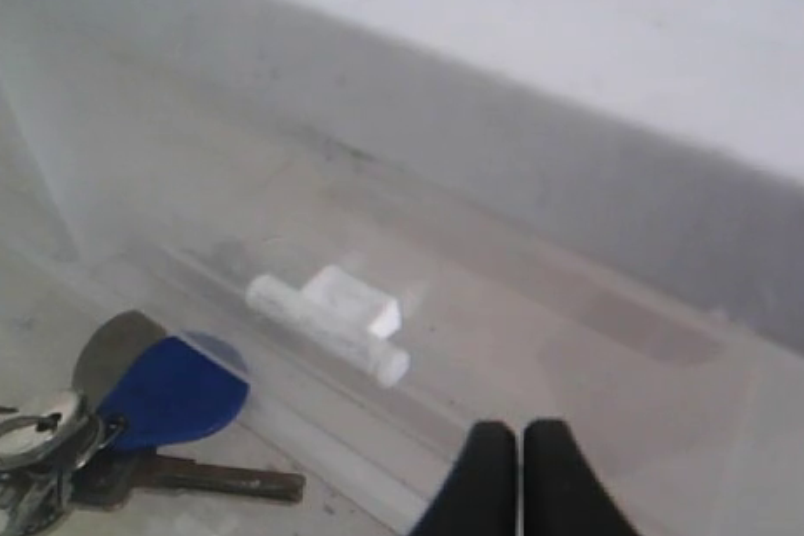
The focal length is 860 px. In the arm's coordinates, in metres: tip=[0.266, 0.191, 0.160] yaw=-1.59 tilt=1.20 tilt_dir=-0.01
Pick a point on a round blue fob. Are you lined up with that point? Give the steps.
Round blue fob: at (171, 390)
Spot straight below the gripper: below the image
Offset right in the image ≈ -0.144 m
Offset up in the image ≈ 0.156 m
Image right, in the arm's axes = (cos(yaw), sin(yaw)) = (cos(-1.59), sin(-1.59)) = (-0.019, -1.000)
Image up, in the arm's axes = (-sin(yaw), cos(yaw)) = (1.000, -0.019)
Move = offset right · image right + offset up · image up = -0.144 · (-0.019, -1.000) + 0.156 · (1.000, -0.019) = (0.159, 0.141) m
New position = tip + move = (0.266, 0.191) + (0.159, 0.141) = (0.425, 0.332) m
Length of the move = √(0.159² + 0.141²) = 0.213 m
Lined up (within 0.02 m)? 0.213 ≥ 0.02, so no
